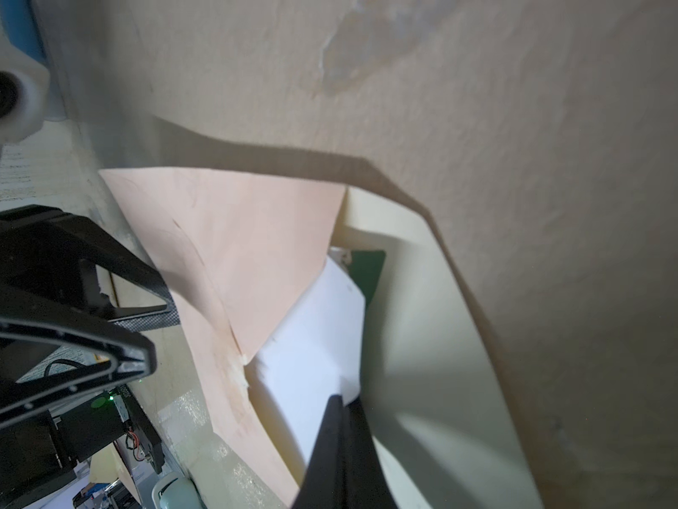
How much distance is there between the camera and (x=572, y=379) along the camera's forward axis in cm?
5.5

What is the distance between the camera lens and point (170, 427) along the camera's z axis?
0.291 meters

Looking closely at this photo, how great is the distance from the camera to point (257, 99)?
0.273 feet

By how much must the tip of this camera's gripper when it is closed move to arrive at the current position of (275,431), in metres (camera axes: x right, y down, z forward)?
(-0.029, 0.026, 0.036)

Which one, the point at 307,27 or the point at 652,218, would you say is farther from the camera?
the point at 307,27

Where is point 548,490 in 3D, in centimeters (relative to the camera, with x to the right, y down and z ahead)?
(4.7, 5.0, 6.4)

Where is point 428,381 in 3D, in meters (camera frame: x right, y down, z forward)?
(0.023, 0.031, 0.075)

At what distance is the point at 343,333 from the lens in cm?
8.4

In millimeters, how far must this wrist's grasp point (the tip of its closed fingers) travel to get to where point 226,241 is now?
68

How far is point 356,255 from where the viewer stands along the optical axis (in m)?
0.075

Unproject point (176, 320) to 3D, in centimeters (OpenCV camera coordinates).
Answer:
(-9.0, 3.4, 16.2)

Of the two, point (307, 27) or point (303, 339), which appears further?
point (303, 339)

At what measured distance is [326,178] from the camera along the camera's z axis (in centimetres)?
7.6

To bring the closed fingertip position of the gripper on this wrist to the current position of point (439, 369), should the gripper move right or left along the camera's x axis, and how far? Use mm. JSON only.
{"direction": "right", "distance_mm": 25}

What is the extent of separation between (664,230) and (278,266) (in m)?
0.083

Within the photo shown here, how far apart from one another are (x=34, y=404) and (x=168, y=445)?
0.854 ft

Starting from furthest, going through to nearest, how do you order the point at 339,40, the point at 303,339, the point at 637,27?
1. the point at 303,339
2. the point at 339,40
3. the point at 637,27

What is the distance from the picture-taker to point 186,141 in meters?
0.113

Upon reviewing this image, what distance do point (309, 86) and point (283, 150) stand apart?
18 mm

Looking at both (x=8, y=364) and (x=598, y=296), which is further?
(x=8, y=364)

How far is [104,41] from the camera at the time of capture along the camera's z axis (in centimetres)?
13.6

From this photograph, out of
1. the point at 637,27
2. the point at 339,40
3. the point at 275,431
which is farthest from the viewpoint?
the point at 275,431

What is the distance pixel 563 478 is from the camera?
61mm

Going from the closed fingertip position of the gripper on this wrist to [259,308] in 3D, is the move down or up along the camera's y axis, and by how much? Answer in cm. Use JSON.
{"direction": "up", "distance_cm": 3.1}

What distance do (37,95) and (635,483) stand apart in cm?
22.1

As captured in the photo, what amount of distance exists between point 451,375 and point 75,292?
0.187m

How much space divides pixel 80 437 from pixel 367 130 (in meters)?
0.500
